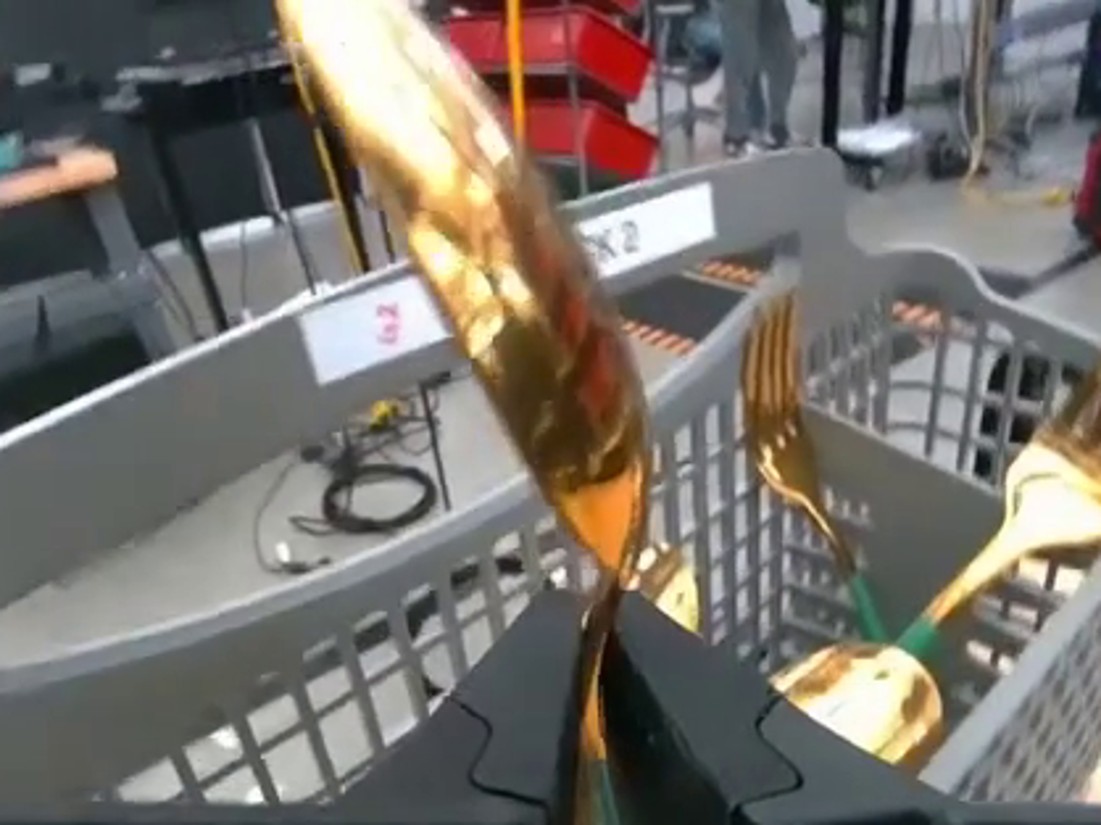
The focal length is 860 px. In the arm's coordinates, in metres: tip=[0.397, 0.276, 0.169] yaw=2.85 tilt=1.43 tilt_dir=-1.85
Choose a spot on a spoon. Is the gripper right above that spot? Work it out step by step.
Spoon: pixel (472, 238)
Going straight down, the gripper lands at: (599, 631)
Error right in the picture ≈ -0.007 m
Error up in the picture ≈ -0.009 m (as if seen from straight overhead; perspective puts the point's pixel above the landing spot)
Picture right, in the arm's axes = (cos(yaw), sin(yaw)) = (cos(2.85), sin(2.85)) = (-0.958, 0.287)
Picture up, in the arm's axes = (-sin(yaw), cos(yaw)) = (-0.287, -0.958)
Move = error right × picture right + error up × picture up = -0.007 × (-0.958, 0.287) + (-0.009) × (-0.287, -0.958) = (0.009, 0.007) m
New position = tip + move = (0.397, 0.276) + (0.009, 0.007) = (0.406, 0.283) m
Distance to move = √(0.009² + 0.007²) = 0.011 m
Lined up (within 0.02 m)? 0.011 < 0.02, so yes
